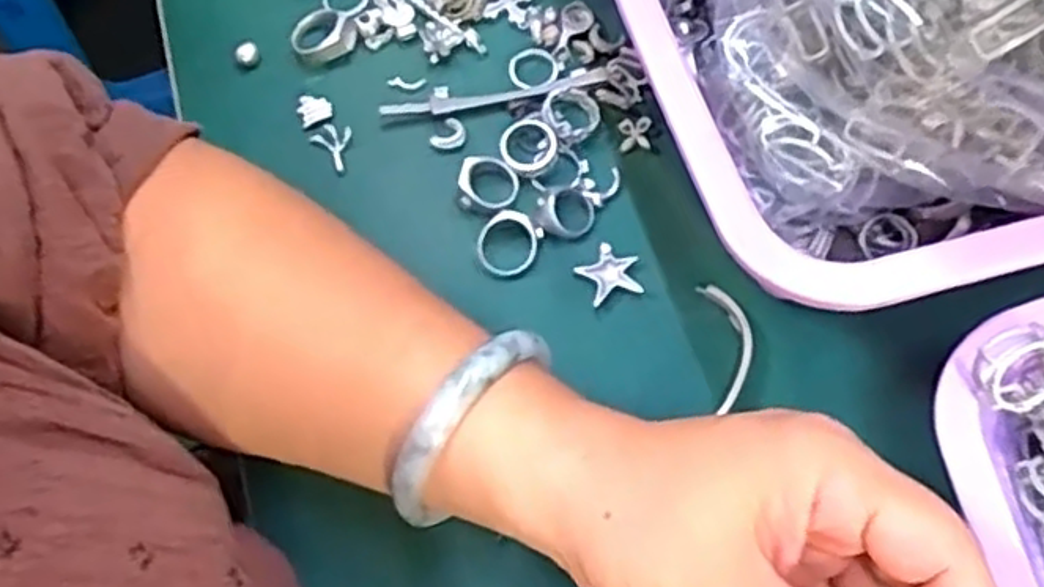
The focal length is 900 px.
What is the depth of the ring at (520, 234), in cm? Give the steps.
Edges: (508, 208), (508, 279)
Actual size ≈ 2.8 cm
Apparent size = 279 − 208 = 71 px
Depth = focal length × actual size / apparent size = 900 × 2.8 / 71 = 35.5 cm
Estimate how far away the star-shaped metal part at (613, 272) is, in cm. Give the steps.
Edges: (578, 277), (637, 257)
Actual size ≈ 2.4 cm
Apparent size = √((637 − 578)² + (277 − 257)²) = 62 px
Depth = focal length × actual size / apparent size = 900 × 2.4 / 62 = 34.8 cm
